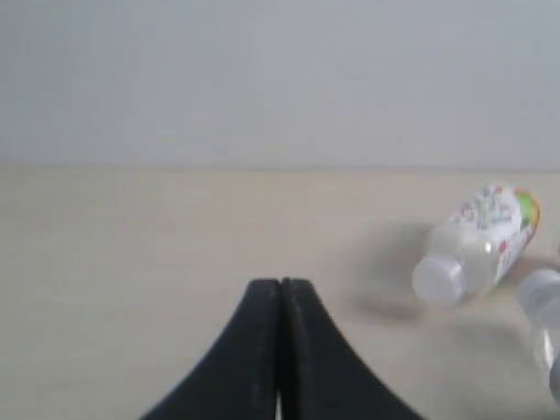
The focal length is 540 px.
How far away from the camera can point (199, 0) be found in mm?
579

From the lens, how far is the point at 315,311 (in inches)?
3.96

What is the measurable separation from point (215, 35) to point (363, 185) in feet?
0.830

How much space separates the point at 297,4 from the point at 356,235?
263 millimetres

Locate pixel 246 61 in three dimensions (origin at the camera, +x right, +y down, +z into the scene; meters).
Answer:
(-0.039, -0.173, 0.622)

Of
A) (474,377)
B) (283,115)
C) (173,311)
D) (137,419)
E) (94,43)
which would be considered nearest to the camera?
(137,419)

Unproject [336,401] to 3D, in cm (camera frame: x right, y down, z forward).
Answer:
(0.7, 2.5, 7.4)

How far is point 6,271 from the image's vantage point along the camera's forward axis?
49.5 cm

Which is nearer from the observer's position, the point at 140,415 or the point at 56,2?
the point at 140,415

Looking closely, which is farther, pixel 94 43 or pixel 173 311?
pixel 94 43

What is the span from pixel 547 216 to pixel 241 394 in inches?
24.68

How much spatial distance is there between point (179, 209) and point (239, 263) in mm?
123

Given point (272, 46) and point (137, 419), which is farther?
point (272, 46)

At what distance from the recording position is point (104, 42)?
593 millimetres

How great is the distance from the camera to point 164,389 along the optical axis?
1.267 feet

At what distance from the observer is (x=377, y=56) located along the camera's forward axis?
638 millimetres

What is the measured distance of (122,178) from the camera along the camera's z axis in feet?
2.185

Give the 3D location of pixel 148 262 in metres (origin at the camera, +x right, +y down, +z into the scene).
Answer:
(-0.123, 0.049, 0.513)

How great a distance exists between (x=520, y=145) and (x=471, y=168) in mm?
71

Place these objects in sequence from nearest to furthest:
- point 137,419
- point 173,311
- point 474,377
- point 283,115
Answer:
point 137,419 → point 474,377 → point 173,311 → point 283,115

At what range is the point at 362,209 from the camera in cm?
61.9

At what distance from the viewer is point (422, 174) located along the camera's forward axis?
71.2 centimetres

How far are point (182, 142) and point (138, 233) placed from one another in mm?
158
